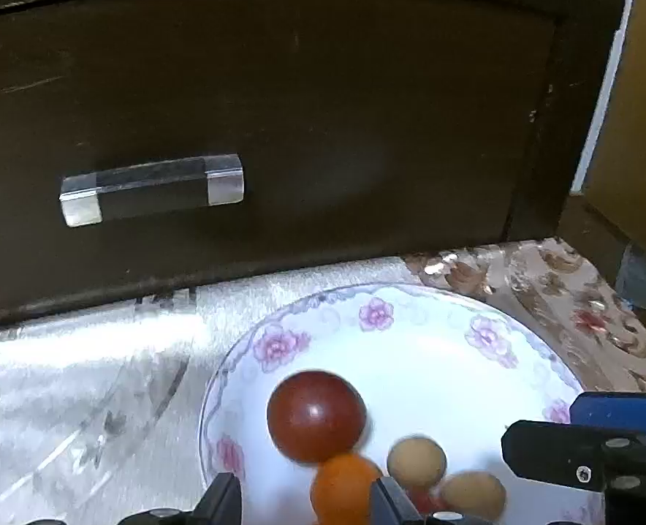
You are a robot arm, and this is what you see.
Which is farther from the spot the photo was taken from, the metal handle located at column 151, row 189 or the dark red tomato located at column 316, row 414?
The metal handle
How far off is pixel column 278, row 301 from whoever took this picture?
29.9 cm
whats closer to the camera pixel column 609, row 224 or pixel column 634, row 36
Pixel column 634, row 36
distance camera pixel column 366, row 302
27.9 cm
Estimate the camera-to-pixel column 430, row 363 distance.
27.0 cm
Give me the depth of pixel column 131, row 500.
21.0 cm
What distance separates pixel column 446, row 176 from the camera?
31.1 cm
